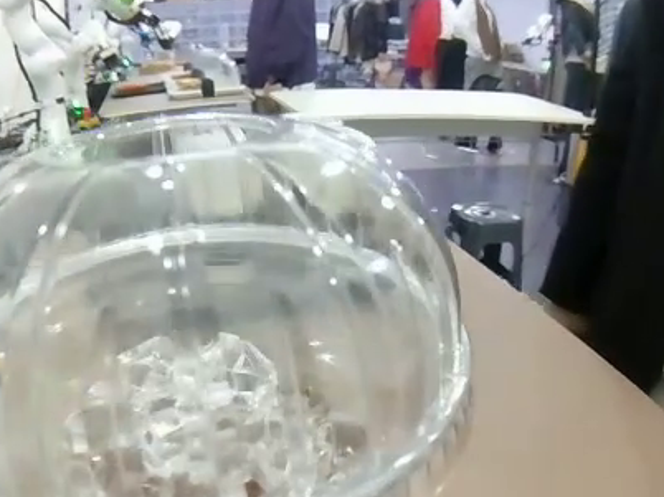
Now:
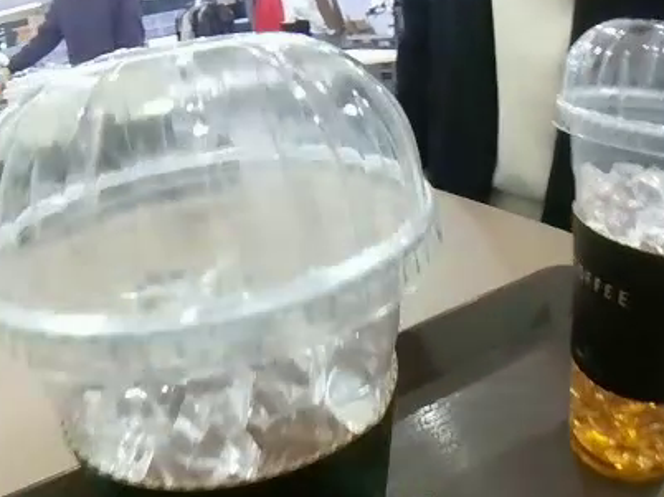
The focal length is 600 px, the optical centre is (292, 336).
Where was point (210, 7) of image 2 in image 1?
[367, 4]
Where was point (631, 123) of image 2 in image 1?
out of view
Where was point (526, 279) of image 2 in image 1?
out of view
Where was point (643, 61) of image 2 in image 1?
out of view
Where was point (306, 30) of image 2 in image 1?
[462, 49]
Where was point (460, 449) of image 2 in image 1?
out of view
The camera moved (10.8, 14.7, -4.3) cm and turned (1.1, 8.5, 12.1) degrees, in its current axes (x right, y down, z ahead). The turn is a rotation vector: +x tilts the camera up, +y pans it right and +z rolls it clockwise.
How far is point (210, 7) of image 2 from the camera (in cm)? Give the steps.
Match in image 1: (367, 4)
Lens distortion: too large to triangulate
Estimated depth ≈ 615.4 cm
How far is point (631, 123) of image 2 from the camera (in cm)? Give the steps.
Match in image 1: out of view, so can't triangulate
Estimated depth ≈ 14.8 cm
